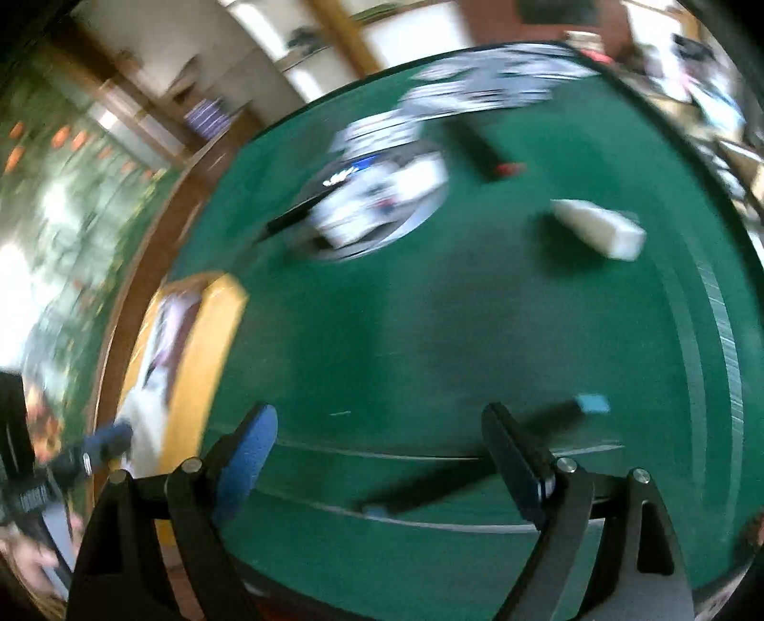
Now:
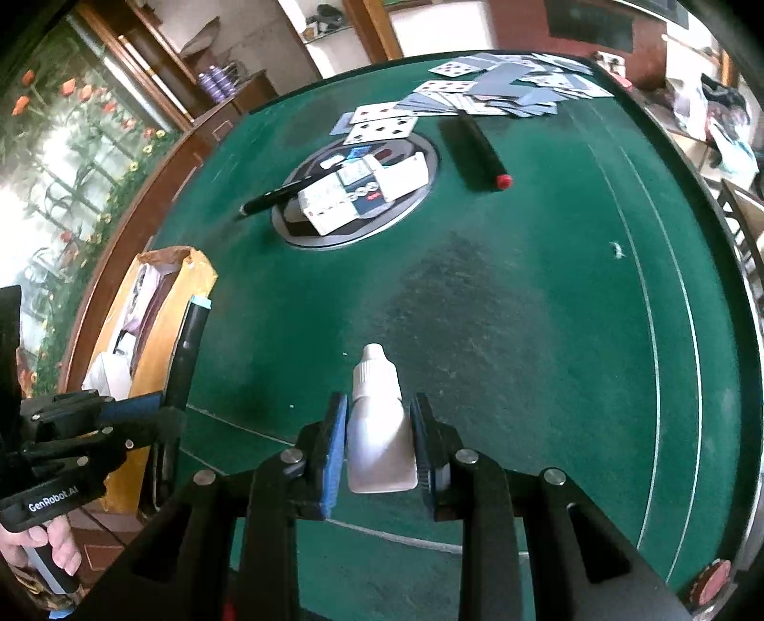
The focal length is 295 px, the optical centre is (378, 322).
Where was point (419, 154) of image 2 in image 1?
[425, 156]
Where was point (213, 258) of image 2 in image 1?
[236, 284]
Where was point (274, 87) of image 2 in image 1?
[264, 116]
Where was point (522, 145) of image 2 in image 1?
[519, 134]
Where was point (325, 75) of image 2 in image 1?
[312, 97]
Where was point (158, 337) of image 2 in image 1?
[193, 365]
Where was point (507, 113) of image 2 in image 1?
[499, 106]
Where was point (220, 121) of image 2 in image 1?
[217, 155]
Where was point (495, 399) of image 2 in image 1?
[538, 374]
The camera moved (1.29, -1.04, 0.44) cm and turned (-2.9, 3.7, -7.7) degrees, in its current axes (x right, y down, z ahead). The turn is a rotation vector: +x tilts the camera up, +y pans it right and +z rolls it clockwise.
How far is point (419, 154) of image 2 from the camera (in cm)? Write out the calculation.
Same point in image 1: (425, 156)
Lens distortion: too large to triangulate
Depth ≈ 22.2 cm
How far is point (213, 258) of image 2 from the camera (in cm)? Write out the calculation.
Same point in image 1: (236, 284)
Lens distortion: too large to triangulate
Depth ≈ 31.7 cm
